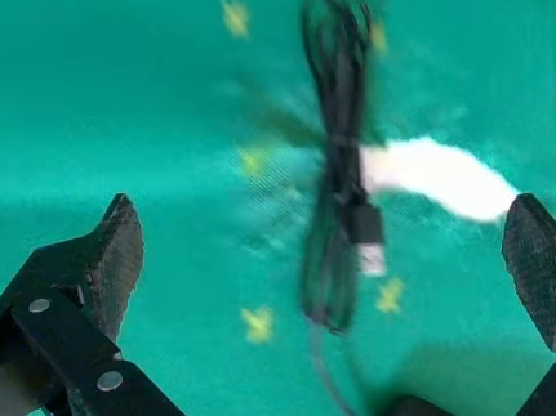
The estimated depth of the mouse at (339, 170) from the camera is 0.26 metres.
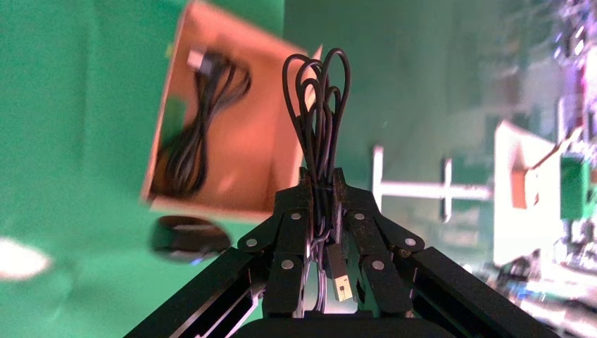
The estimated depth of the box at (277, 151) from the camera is 0.48 metres.
